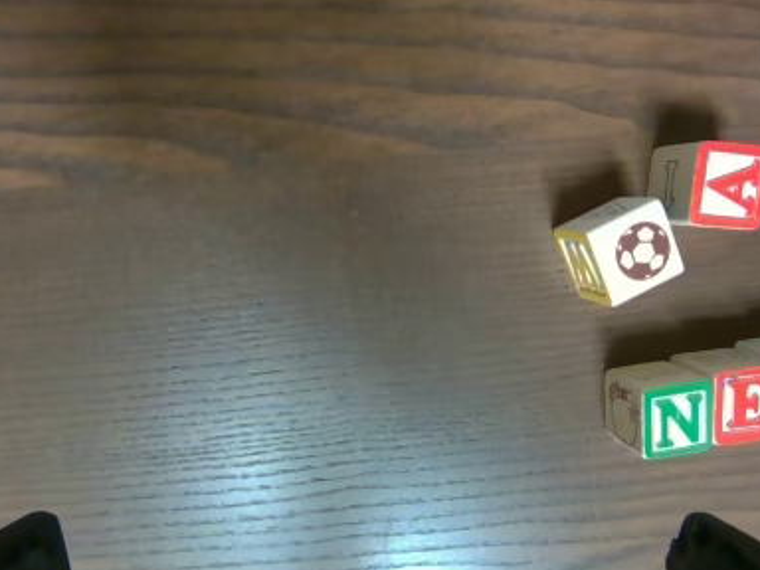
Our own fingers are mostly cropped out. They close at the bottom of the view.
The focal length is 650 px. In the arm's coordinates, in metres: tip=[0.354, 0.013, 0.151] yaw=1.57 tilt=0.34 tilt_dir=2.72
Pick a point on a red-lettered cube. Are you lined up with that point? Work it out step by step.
Red-lettered cube: pixel (707, 175)
Going straight down, the gripper lands at: (301, 350)
Gap right in the picture ≈ 0.144 m
Gap up in the picture ≈ 0.067 m
Picture right, in the arm's axes = (cos(yaw), sin(yaw)) = (cos(1.57), sin(1.57)) = (0.001, 1.000)
Picture up, in the arm's axes = (-sin(yaw), cos(yaw)) = (-1.000, 0.001)
Move = gap right · picture right + gap up · picture up = 0.144 · (0.001, 1.000) + 0.067 · (-1.000, 0.001) = (-0.067, 0.144) m
New position = tip + move = (0.354, 0.013) + (-0.067, 0.144) = (0.287, 0.157) m
Distance to move = √((-0.067)² + 0.144²) = 0.159 m
Lined up (within 0.02 m)? 0.159 ≥ 0.02, so no
